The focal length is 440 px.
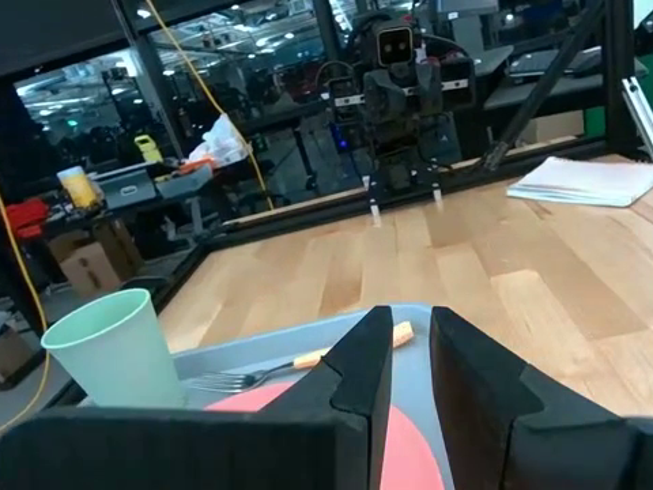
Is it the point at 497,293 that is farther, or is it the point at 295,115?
the point at 295,115

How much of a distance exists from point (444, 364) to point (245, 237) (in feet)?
2.501

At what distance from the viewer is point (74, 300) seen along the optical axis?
3.496 m

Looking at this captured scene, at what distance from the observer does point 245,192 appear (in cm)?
287.6

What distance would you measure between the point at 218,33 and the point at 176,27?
0.961 ft

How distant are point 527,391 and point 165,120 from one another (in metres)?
3.660

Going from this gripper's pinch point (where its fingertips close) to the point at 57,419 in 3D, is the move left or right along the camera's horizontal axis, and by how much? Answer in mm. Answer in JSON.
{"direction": "left", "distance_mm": 43}

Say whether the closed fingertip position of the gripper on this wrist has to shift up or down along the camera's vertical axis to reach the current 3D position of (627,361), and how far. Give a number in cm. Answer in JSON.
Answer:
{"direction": "down", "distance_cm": 6.4}

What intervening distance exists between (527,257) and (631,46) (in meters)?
0.414

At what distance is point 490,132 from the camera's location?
115.1 cm

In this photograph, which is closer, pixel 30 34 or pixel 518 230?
pixel 518 230

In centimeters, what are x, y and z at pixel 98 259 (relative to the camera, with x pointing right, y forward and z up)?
(-168.3, 343.5, -10.8)

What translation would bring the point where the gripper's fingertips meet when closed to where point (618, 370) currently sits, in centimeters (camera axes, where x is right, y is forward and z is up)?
(18.7, 18.4, -7.0)

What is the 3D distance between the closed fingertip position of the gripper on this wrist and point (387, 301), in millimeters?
380

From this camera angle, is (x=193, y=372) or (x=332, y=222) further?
(x=332, y=222)

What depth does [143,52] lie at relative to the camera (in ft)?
10.407

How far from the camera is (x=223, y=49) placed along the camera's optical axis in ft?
11.097

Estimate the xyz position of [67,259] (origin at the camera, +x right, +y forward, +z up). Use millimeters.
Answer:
(-1928, 3475, -109)

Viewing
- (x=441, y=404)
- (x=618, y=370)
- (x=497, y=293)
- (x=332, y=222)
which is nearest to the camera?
(x=441, y=404)

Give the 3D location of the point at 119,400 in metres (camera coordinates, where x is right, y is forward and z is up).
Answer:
(-0.168, 0.374, -0.127)

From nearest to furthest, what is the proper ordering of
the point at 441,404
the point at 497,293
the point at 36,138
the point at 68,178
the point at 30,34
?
the point at 441,404 → the point at 497,293 → the point at 68,178 → the point at 30,34 → the point at 36,138

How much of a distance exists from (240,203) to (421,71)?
2249 millimetres

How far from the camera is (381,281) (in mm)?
531

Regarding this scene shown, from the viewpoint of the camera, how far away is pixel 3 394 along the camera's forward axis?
2.614 metres

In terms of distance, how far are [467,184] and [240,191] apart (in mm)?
2190

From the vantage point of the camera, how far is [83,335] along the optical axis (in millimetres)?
396

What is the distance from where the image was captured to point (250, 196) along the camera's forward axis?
112.70 inches
